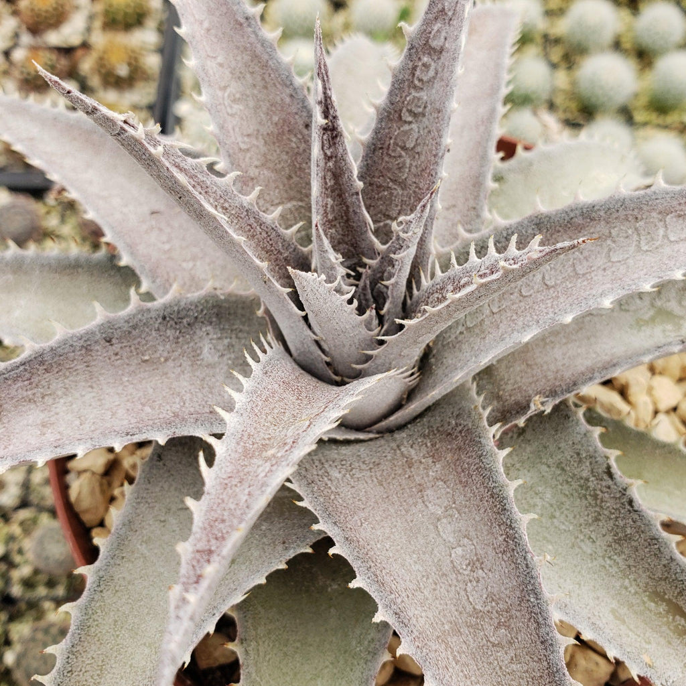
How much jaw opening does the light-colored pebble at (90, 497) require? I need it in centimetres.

about 1.2cm

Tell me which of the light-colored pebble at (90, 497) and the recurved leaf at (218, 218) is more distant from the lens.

the light-colored pebble

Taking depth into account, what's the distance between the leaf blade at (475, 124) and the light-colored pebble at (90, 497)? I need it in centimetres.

about 15.8cm

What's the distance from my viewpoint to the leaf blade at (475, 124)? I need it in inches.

about 10.1in

